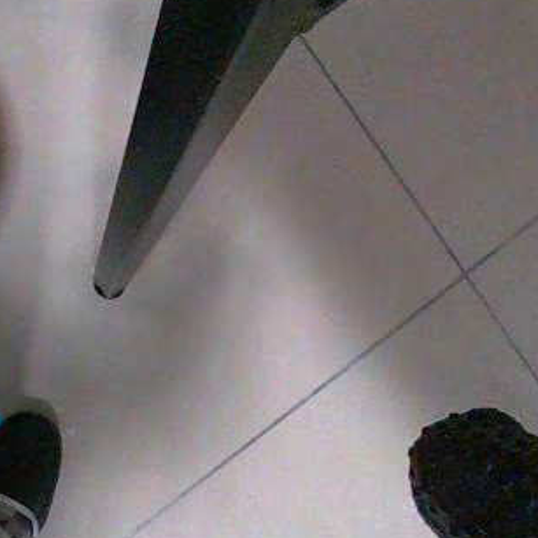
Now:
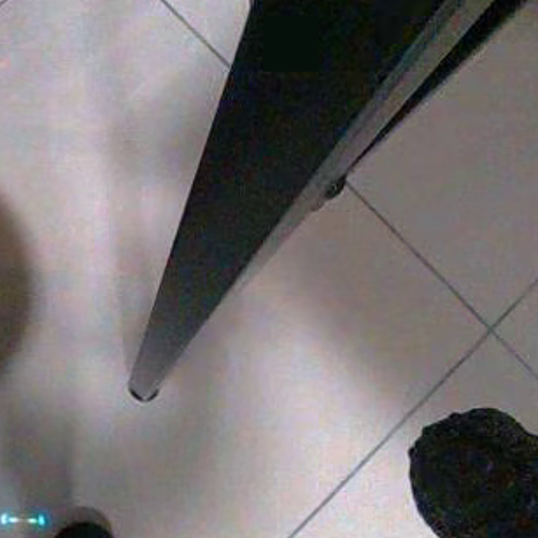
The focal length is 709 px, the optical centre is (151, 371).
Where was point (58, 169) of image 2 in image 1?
[48, 40]
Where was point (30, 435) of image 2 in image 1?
out of view
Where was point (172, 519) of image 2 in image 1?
[120, 421]
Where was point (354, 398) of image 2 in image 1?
[320, 325]
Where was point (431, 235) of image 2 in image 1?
[423, 170]
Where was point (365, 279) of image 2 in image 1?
[349, 205]
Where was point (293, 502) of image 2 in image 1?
[244, 420]
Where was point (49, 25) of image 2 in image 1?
out of view
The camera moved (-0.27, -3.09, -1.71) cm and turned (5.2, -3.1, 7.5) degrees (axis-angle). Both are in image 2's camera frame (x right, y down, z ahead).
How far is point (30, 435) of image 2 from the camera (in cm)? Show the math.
Match in image 1: out of view, so can't triangulate
Depth by eye ~ 61.8 cm
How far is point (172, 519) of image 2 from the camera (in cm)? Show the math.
Match in image 1: (120, 421)
Lens distortion: small
With the camera's turn undone = (120, 421) rotated by (-5.2, 3.1, -7.5) degrees = (169, 487)
Disparity in y = 487 - 519 = -32 px
Pixels from centre = 487 - 371 = 116 px
Depth = (focal length * move down - pixels from centre * move ahead) / disparity = (709 * (-3.09) - 116 * (-1.71)) / (-32) = (-2190.81 - (-198.36)) / (-32) = -1992.45 / (-32) = 62.3 cm
